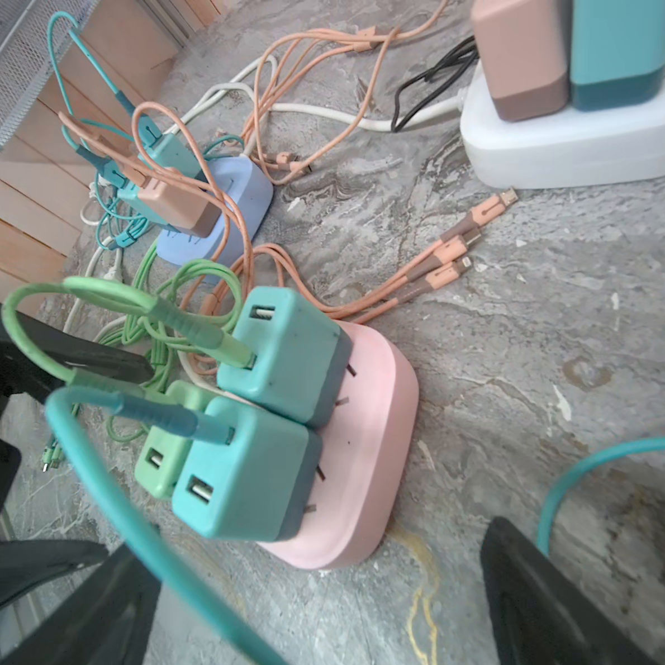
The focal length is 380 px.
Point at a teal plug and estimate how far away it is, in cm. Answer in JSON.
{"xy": [300, 345], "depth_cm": 13.8}
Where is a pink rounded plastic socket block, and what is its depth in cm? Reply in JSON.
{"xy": [367, 431], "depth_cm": 14.7}
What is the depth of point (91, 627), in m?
0.065
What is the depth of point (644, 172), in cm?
14.7
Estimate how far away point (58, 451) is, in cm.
34.6
